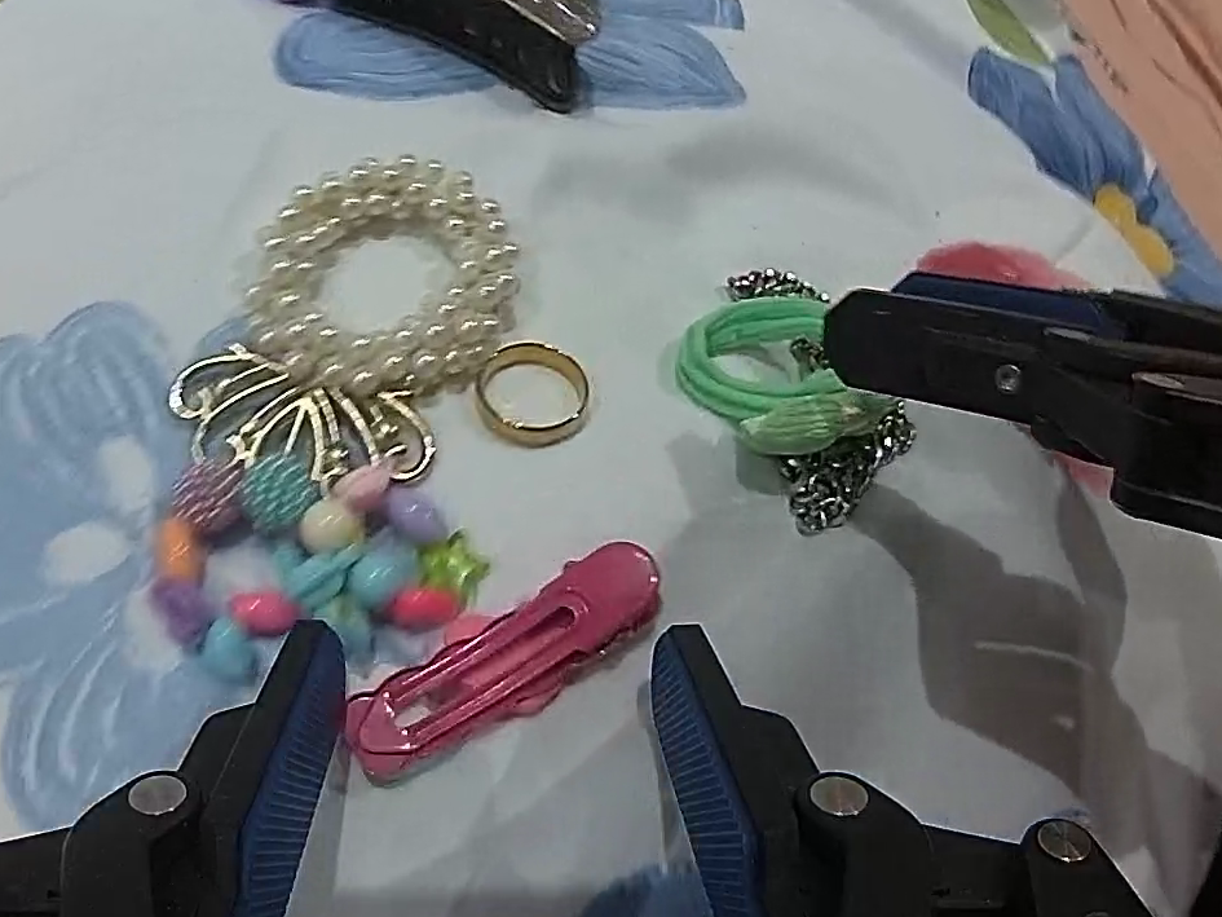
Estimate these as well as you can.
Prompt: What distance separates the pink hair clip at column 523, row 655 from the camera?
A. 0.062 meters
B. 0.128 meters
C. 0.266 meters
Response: B. 0.128 meters

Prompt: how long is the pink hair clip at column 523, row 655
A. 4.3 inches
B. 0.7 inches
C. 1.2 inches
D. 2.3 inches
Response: D. 2.3 inches

